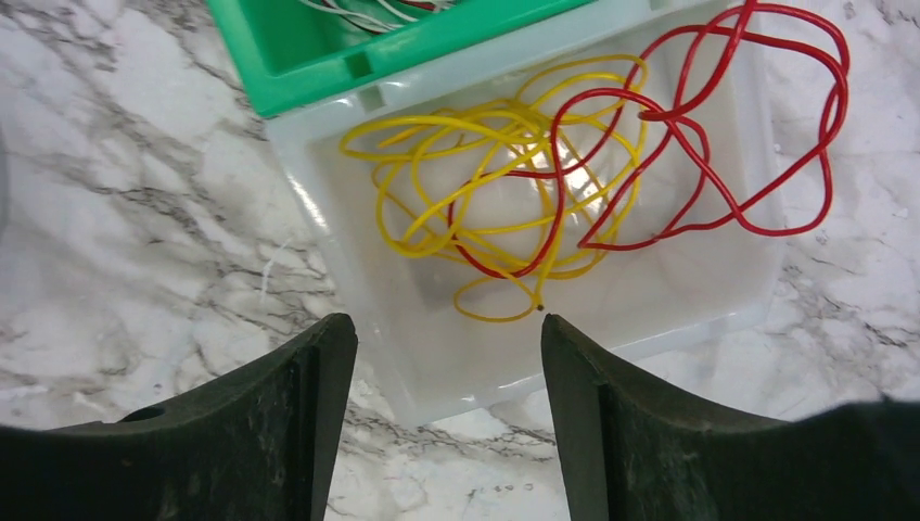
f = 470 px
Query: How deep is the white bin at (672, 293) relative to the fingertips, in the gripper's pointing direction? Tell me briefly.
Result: Roughly 0.067 m.
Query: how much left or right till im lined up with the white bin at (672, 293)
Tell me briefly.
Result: 0.117 m to the right or so.
